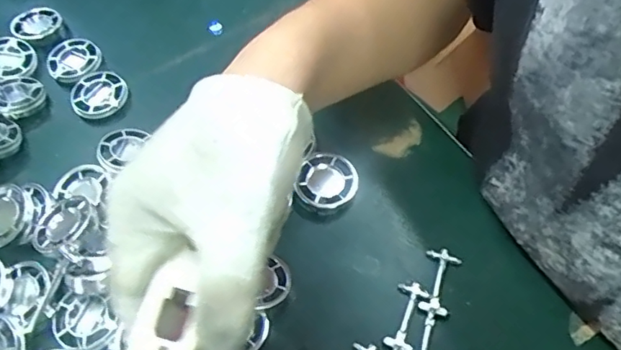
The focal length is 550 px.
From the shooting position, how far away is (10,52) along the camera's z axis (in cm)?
40.6

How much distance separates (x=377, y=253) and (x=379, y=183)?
0.046m

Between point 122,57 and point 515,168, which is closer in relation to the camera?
point 515,168

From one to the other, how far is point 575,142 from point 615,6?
5.9 centimetres

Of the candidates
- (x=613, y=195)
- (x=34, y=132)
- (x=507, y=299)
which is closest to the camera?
(x=613, y=195)

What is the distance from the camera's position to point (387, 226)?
0.335 m

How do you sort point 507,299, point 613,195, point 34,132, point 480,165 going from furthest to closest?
point 34,132 > point 480,165 > point 507,299 > point 613,195

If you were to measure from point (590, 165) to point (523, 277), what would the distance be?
0.092 m

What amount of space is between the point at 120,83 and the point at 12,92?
8.1 centimetres

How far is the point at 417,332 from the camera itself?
0.298m

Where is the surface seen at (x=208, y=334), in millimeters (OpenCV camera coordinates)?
(-37, 58, 199)

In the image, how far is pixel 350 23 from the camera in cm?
29.4

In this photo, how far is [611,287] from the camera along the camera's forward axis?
265 millimetres

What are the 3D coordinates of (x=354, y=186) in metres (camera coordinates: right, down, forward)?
(0.026, 0.007, 0.336)

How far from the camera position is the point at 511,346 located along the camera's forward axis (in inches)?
11.53

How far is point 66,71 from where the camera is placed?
0.397m

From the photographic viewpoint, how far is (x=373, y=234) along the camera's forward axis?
33.2cm

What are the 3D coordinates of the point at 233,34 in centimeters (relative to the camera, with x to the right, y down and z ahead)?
(-6.0, -10.9, 42.2)

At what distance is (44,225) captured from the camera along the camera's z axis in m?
0.316

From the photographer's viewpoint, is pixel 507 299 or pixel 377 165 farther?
pixel 377 165

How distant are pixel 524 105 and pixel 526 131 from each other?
0.013 m

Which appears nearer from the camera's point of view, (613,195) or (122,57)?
(613,195)

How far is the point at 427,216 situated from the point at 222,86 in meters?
0.162
